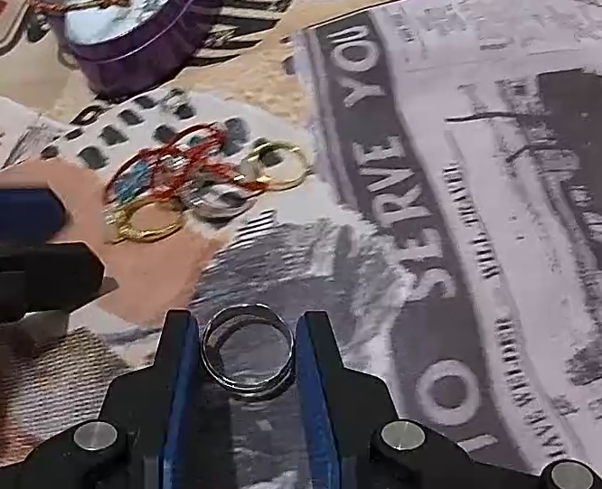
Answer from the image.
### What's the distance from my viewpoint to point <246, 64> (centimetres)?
Roughly 19.8 centimetres from the viewpoint.

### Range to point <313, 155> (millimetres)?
The camera is 178 millimetres from point <313, 155>.

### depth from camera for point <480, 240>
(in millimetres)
The depth is 152 millimetres.

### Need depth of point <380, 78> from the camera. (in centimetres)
18.9 centimetres.

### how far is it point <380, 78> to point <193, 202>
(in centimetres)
Around 7.9 centimetres, point to point.

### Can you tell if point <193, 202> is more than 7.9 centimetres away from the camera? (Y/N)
Y.

